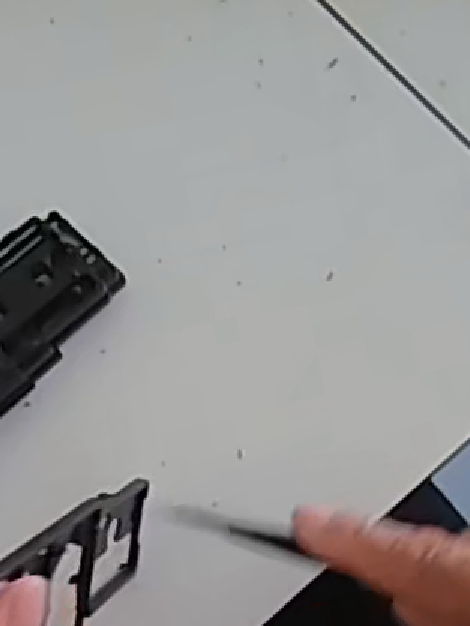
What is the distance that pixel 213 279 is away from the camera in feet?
1.145

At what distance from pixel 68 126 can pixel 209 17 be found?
7.4 cm

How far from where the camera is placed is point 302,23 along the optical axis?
1.276 feet

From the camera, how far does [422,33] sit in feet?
1.277

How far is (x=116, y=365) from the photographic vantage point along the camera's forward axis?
33.8 centimetres

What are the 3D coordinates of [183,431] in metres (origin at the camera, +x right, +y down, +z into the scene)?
(-0.017, 0.042, 0.330)

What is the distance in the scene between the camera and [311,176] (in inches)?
14.36

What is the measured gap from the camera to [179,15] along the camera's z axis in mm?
392

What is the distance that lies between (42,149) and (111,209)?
0.038 meters

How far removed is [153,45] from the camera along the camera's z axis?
38.7 cm

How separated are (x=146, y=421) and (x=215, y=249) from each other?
69 mm

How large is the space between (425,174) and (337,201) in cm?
3.6

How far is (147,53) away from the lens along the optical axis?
38.6cm

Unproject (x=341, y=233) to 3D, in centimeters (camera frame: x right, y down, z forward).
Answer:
(4.0, -3.0, 35.5)

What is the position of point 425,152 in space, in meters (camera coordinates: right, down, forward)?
(0.074, -0.062, 0.366)

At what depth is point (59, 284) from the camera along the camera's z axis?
33.0cm

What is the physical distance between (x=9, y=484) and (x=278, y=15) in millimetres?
212
